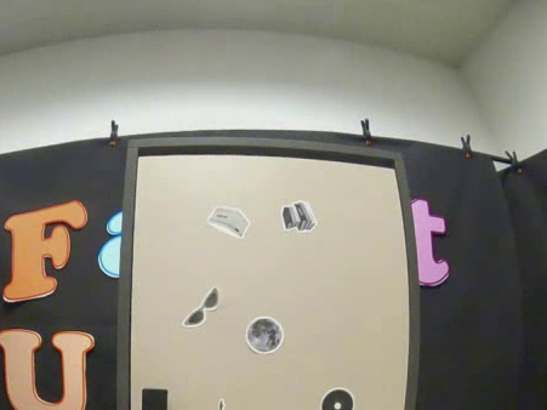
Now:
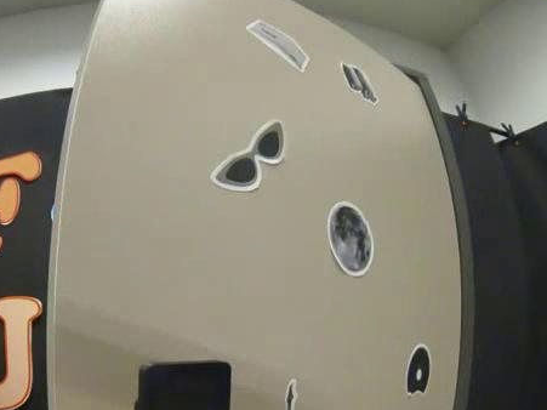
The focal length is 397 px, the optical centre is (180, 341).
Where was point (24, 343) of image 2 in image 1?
[79, 371]
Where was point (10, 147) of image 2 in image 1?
[57, 195]
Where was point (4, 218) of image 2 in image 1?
[57, 263]
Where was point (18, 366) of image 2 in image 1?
[74, 390]
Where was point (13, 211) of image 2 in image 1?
[65, 256]
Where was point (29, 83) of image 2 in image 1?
[67, 136]
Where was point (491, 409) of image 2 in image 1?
out of view
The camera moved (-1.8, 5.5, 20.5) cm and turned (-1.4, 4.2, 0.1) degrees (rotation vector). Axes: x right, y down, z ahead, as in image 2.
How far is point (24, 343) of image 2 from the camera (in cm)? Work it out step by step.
In image 1: (79, 371)
Lens distortion: too large to triangulate
Depth by eye ≈ 76.6 cm
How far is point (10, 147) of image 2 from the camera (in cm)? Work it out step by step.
In image 1: (57, 195)
Lens distortion: too large to triangulate
Depth by eye ≈ 80.7 cm
